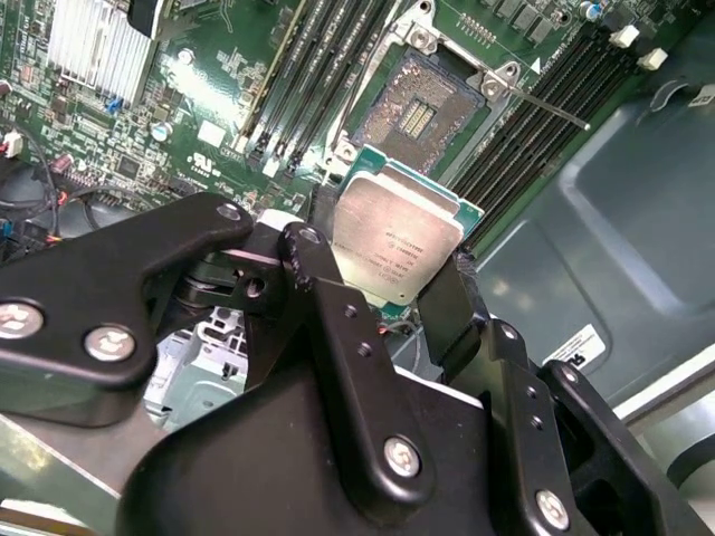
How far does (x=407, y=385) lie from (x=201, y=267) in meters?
0.05

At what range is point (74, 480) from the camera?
0.184 feet

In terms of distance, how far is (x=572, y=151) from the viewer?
0.26 meters

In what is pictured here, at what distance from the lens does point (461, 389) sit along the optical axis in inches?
4.42

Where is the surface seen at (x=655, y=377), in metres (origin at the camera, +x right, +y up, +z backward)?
(0.104, -0.039, -0.152)

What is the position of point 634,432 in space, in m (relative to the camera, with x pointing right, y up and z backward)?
(0.102, -0.062, -0.161)

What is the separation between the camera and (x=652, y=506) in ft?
0.27

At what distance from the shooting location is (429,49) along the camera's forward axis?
22.2cm

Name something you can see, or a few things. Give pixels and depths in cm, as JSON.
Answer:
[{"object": "cpu", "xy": [393, 239], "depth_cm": 14.5}]

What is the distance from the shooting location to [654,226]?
193 millimetres

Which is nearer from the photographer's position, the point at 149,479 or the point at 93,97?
the point at 149,479

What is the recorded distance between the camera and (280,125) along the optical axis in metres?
0.24

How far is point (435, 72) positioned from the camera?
0.23 meters

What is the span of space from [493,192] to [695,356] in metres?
0.15

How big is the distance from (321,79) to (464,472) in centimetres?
20.9

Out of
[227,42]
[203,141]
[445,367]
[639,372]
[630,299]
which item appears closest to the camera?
[445,367]

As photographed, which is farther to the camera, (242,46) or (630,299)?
(242,46)
